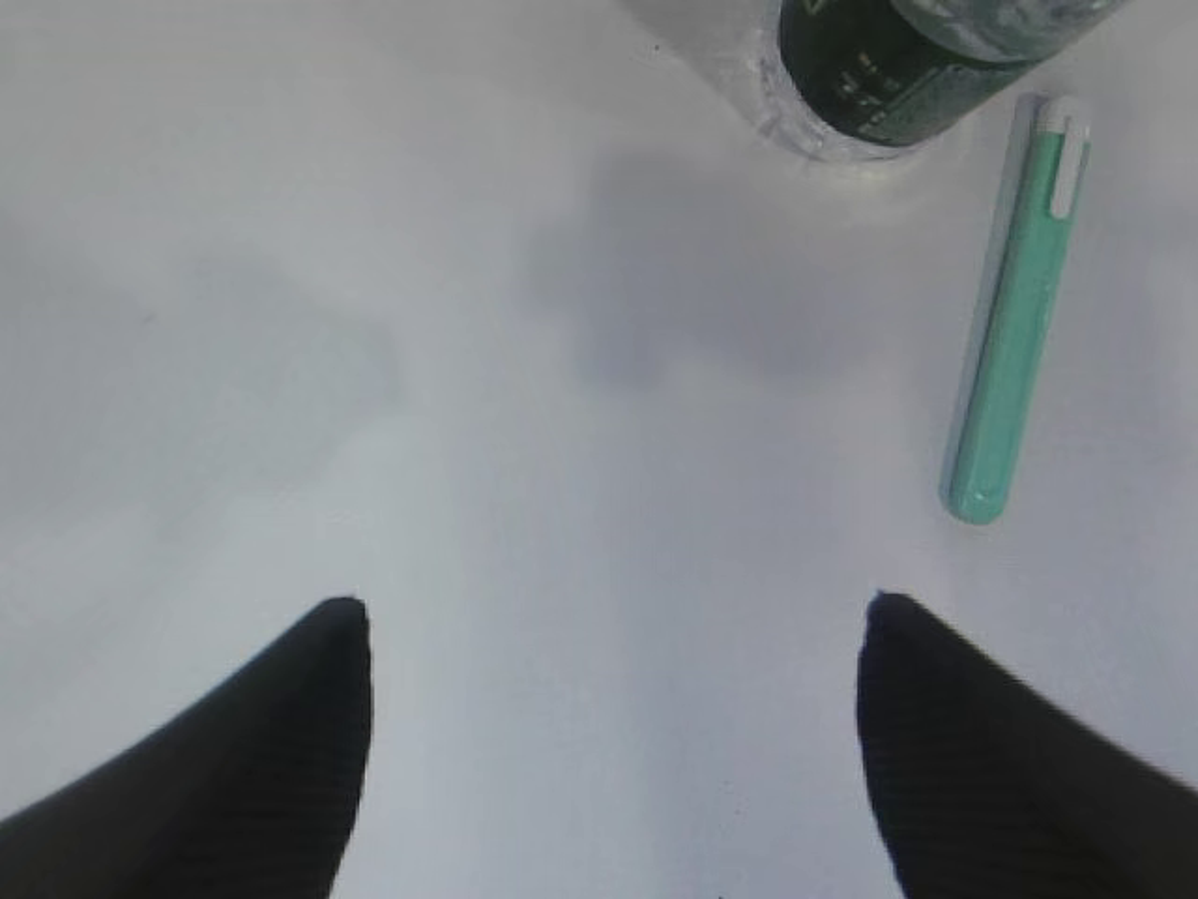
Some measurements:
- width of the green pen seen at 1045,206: 16 millimeters
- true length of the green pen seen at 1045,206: 127 millimeters
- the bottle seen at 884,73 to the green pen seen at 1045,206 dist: 90 millimeters
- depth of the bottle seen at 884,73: 209 millimeters
